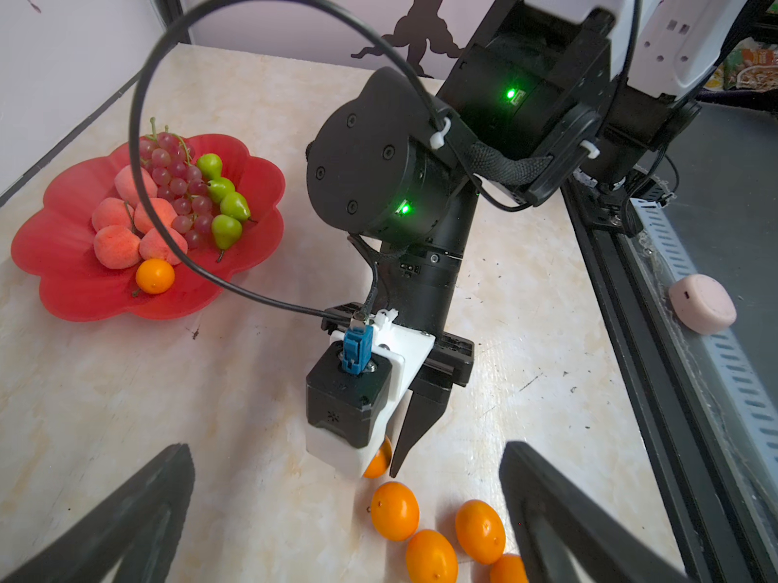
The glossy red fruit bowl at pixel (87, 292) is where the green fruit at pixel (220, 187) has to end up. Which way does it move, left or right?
left
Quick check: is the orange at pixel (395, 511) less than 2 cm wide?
no
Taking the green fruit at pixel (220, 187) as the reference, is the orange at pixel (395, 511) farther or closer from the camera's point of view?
closer
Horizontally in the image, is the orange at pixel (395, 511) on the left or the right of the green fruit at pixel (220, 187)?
right
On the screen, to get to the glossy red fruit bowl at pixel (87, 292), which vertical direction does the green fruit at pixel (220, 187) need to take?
down
